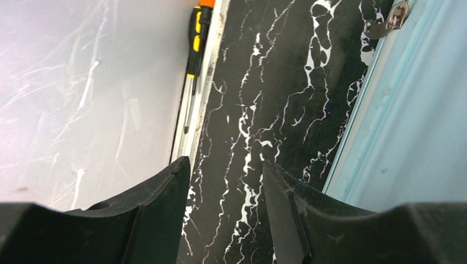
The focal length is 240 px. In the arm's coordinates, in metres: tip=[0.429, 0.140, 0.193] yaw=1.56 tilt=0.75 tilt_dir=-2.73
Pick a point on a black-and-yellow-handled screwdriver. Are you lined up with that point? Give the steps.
Black-and-yellow-handled screwdriver: pixel (200, 19)
Going straight down, the gripper lands at: (274, 122)
Gap right in the picture: about -0.111 m
Gap up in the picture: about 0.138 m
Picture right, in the arm's axes = (cos(yaw), sin(yaw)) = (cos(1.56), sin(1.56)) = (0.011, 1.000)
Picture up, in the arm's axes = (-sin(yaw), cos(yaw)) = (-1.000, 0.011)
Move = gap right * picture right + gap up * picture up = -0.111 * (0.011, 1.000) + 0.138 * (-1.000, 0.011) = (-0.139, -0.109) m
Goal = tip + move = (0.429, 0.140) + (-0.139, -0.109) = (0.290, 0.031) m
Length of the move = sqrt((-0.139)^2 + (-0.109)^2) = 0.177 m
Lined up (within 0.02 m)? 0.177 >= 0.02, so no
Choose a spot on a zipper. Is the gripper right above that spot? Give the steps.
Zipper: pixel (376, 30)
Going straight down, the gripper lands at: (274, 122)
Gap right in the picture: about 0.104 m
Gap up in the picture: about 0.104 m
Picture right, in the arm's axes = (cos(yaw), sin(yaw)) = (cos(1.56), sin(1.56)) = (0.011, 1.000)
Picture up, in the arm's axes = (-sin(yaw), cos(yaw)) = (-1.000, 0.011)
Move = gap right * picture right + gap up * picture up = 0.104 * (0.011, 1.000) + 0.104 * (-1.000, 0.011) = (-0.103, 0.105) m
Goal = tip + move = (0.429, 0.140) + (-0.103, 0.105) = (0.326, 0.245) m
Length of the move = sqrt((-0.103)^2 + 0.105^2) = 0.147 m
Lined up (within 0.02 m)? 0.147 >= 0.02, so no
